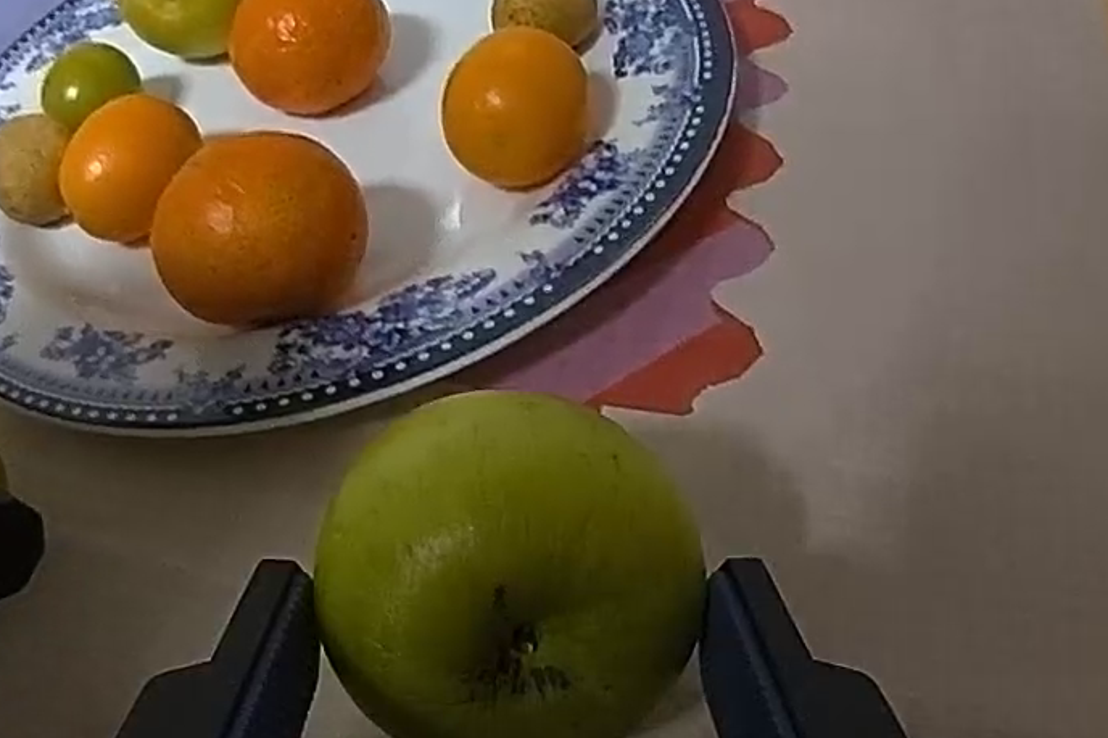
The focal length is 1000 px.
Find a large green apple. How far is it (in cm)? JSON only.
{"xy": [511, 577], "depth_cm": 10.1}
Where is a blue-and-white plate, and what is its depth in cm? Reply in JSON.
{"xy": [656, 158], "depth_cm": 20.5}
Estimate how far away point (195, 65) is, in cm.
27.3
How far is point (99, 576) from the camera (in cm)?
16.8
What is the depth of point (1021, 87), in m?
0.226
